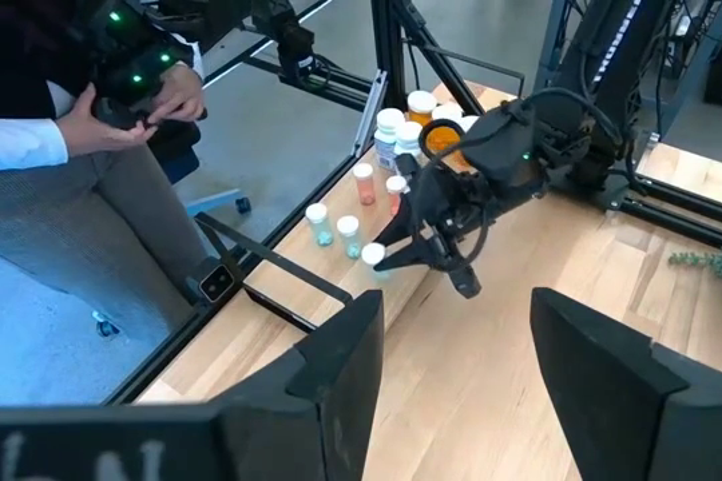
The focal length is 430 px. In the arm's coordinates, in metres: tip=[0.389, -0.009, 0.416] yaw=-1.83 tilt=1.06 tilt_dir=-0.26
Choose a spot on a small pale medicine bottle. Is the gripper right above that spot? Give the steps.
Small pale medicine bottle: at (346, 225)
Where the gripper would land: below the image
Error right in the image ≈ -0.103 m
Error up in the image ≈ 0.300 m
Image right, in the arm's axes = (cos(yaw), sin(yaw)) = (cos(-1.83), sin(-1.83)) = (-0.256, -0.967)
Image up, in the arm's axes = (-sin(yaw), cos(yaw)) = (0.967, -0.256)
Move = error right × image right + error up × image up = -0.103 × (-0.256, -0.967) + 0.300 × (0.967, -0.256) = (0.316, 0.023) m
New position = tip + move = (0.389, -0.009) + (0.316, 0.023) = (0.705, 0.014) m
Length of the move = √(0.316² + 0.023²) = 0.317 m
Lined up (within 0.02 m)? 0.317 ≥ 0.02, so no
